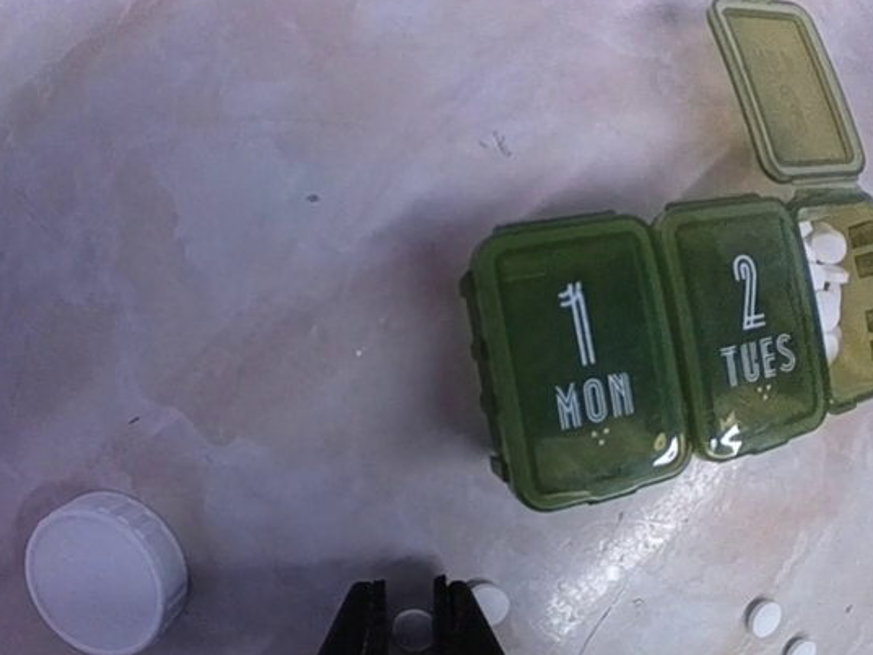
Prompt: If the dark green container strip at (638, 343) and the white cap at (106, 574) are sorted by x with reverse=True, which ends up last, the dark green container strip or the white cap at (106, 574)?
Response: the white cap

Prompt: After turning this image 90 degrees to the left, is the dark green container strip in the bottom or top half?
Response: top

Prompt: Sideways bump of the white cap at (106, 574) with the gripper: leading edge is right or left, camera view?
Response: left

